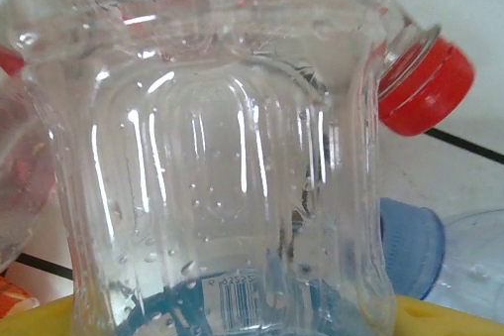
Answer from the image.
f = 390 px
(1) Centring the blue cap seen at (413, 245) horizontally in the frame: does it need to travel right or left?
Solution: Left
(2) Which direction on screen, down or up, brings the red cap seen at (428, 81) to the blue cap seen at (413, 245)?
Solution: Down
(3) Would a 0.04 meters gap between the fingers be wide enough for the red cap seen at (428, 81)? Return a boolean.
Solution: True
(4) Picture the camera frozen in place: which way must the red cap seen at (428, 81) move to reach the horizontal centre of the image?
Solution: Left
